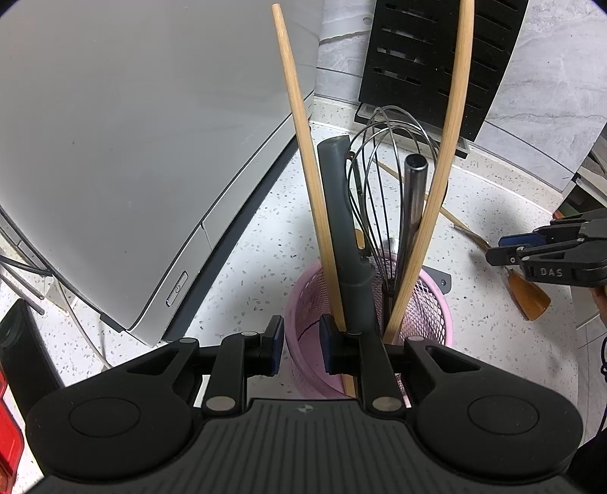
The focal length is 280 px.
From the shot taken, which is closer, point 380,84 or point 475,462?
point 475,462

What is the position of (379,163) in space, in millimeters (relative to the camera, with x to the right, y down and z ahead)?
(100, -120, 352)

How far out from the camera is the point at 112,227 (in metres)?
0.113

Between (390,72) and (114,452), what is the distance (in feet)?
1.212

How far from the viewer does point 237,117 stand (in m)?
0.193

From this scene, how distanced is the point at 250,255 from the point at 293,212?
0.069 meters

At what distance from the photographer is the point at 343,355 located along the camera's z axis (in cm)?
9.8

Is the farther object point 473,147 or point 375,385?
point 473,147

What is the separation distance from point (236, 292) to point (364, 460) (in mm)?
210

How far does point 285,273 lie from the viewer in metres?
0.253

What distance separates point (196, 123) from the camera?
0.149 metres

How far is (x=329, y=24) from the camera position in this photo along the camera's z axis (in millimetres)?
277

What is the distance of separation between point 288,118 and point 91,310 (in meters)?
0.295

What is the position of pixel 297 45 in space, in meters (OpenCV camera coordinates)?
(-0.007, -0.218, 0.237)

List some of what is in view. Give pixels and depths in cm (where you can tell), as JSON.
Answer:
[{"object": "wire whisk", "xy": [383, 182]}, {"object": "grey handle", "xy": [338, 213], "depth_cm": 11.1}, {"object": "pink mesh basket", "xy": [429, 304]}, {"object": "white appliance", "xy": [133, 152], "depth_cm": 10.9}]

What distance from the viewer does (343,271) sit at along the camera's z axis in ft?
0.384

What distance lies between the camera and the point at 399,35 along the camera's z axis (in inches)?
8.94

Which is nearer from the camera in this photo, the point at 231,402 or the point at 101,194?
the point at 231,402
